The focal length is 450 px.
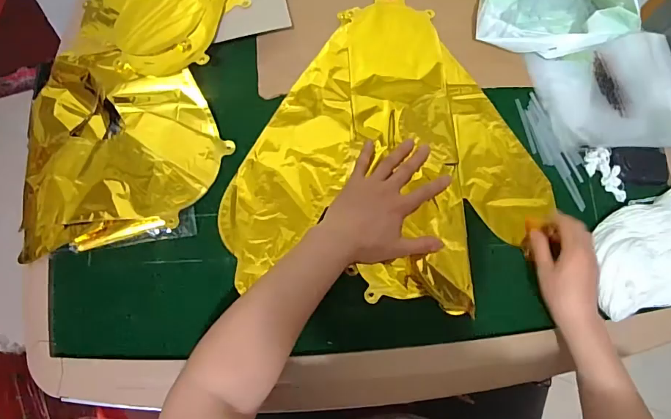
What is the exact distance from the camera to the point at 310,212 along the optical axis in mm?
500

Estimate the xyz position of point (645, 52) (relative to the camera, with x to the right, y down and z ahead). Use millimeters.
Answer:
(490, -272, 577)

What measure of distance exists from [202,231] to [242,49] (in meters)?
0.236

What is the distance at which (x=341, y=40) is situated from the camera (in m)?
0.566

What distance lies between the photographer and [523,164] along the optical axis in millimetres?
535

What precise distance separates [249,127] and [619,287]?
474mm

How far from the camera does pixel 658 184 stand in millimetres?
541

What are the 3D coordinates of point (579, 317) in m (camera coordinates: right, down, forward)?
(0.243, 0.109, 0.396)

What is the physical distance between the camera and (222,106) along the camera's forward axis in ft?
1.741

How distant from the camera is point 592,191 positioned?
529mm

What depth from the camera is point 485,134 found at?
1.793ft

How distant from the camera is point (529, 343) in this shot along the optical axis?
468mm

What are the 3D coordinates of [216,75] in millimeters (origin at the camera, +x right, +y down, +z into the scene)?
(-157, -170, 546)

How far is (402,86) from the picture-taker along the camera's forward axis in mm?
545

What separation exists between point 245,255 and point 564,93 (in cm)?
47.5

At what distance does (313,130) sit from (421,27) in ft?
0.689
